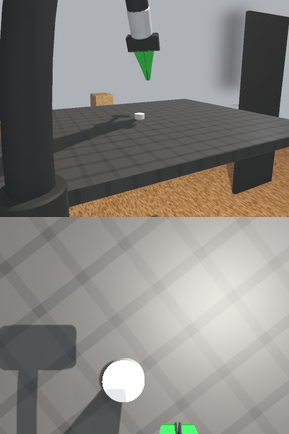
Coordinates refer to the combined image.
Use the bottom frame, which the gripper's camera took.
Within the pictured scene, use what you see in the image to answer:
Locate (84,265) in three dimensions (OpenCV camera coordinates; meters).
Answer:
(-0.053, -0.053, 0.263)

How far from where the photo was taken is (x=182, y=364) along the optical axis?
265mm

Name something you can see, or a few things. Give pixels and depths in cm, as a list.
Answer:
- cap (123, 380): 24.7 cm

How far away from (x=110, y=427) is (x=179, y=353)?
9.1 centimetres

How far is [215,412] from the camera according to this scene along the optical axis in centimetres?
26.5

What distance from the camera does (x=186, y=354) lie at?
26.4cm

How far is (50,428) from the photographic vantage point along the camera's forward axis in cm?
26.5

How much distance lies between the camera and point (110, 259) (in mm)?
263

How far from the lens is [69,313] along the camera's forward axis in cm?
26.4

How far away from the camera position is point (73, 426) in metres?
0.265

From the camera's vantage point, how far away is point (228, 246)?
0.263 metres

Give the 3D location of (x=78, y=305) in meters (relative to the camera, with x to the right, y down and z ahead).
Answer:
(-0.059, -0.018, 0.264)
